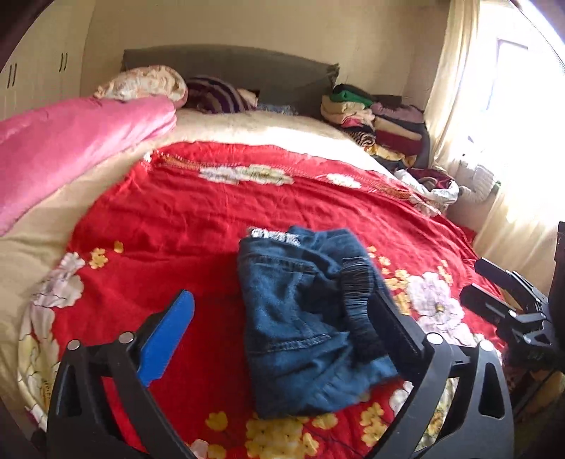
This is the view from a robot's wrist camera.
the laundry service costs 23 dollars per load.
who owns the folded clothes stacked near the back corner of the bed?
can't tell from the photo

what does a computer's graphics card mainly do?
it renders the images and video that get shown on the screen.

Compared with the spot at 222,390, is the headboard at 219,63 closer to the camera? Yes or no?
No.

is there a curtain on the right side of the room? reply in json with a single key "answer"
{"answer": "yes"}

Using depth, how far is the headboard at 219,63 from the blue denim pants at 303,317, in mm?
approx 2104 mm

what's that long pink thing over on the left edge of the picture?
it's a long, soft-looking pink roll that looks like a bolster or rolled-up bedding.

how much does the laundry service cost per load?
23 dollars

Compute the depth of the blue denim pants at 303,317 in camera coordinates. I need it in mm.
It's 179 mm away.

